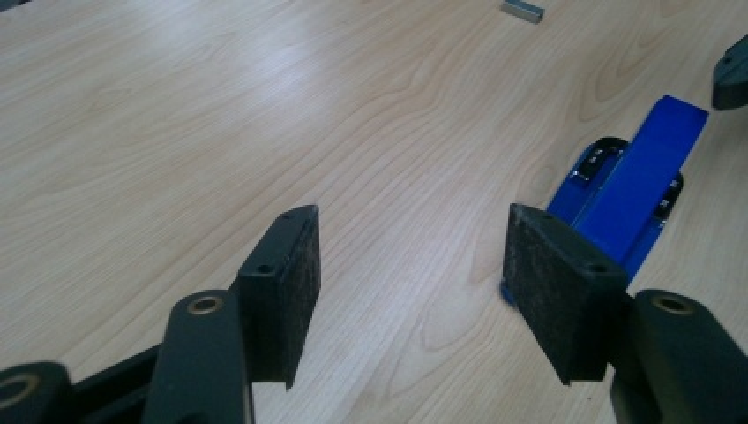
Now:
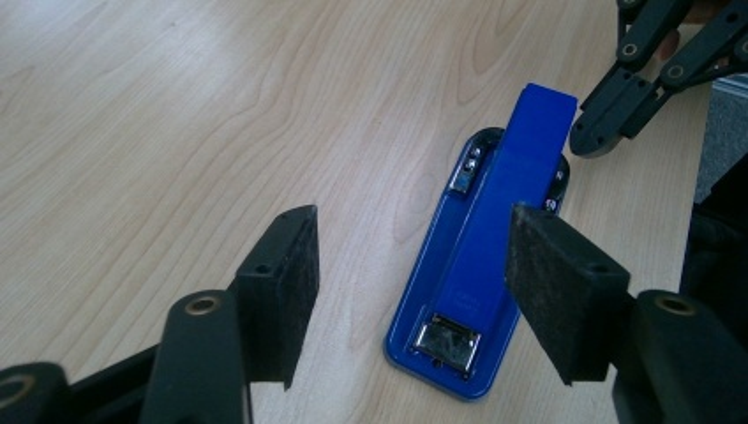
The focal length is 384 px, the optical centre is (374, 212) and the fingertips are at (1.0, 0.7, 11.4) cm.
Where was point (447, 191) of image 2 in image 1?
[569, 178]
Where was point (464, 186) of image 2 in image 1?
[587, 175]
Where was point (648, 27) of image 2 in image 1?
out of view
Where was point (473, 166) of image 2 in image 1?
[596, 162]
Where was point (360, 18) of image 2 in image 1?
[500, 43]
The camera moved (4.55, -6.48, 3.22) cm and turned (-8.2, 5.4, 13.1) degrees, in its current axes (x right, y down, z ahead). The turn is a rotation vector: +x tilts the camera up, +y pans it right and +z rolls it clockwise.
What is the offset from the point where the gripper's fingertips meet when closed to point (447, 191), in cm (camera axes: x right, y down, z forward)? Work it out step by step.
Same point in image 1: (569, 178)
Lens distortion: small
Without the rotation = (569, 178) rotated by (8.2, -5.4, -13.1) degrees = (512, 85)
Disparity in y = 85 - 191 = -106 px
Pixels from centre = 85 - 212 = -127 px
Depth = (focal length * move down - pixels from centre * move ahead) / disparity = (384 * (-6.48) - (-127) * 3.22) / (-106) = (-2488.32 - (-408.94)) / (-106) = -2079.38 / (-106) = 19.6 cm
Right of the camera = (x - centre x) * depth / focal length = (447 - 374) * 19.6 / 384 = 3.7 cm
Down from the camera = (y - centre y) * depth / focal length = (191 - 212) * 19.6 / 384 = -1.1 cm
From the fingertips = (right, down, depth) - fingertips = (3.7, -1.1, 19.6) - (1.0, 0.7, 11.4) = (2.7, -1.8, 8.2) cm
If I closed now, would that point be between the fingertips? no
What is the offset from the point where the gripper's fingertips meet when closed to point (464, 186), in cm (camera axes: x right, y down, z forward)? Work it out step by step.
Same point in image 1: (587, 175)
Lens distortion: small
Without the rotation = (587, 175) rotated by (8.2, -5.4, -13.1) degrees = (528, 79)
Disparity in y = 79 - 186 = -107 px
Pixels from centre = 79 - 212 = -133 px
Depth = (focal length * move down - pixels from centre * move ahead) / disparity = (384 * (-6.48) - (-133) * 3.22) / (-107) = (-2488.32 - (-428.26)) / (-107) = -2060.06 / (-107) = 19.3 cm
Right of the camera = (x - centre x) * depth / focal length = (464 - 374) * 19.3 / 384 = 4.5 cm
Down from the camera = (y - centre y) * depth / focal length = (186 - 212) * 19.3 / 384 = -1.3 cm
From the fingertips = (right, down, depth) - fingertips = (4.5, -1.3, 19.3) - (1.0, 0.7, 11.4) = (3.5, -2.0, 7.9) cm
If I closed now, would that point be between the fingertips? no
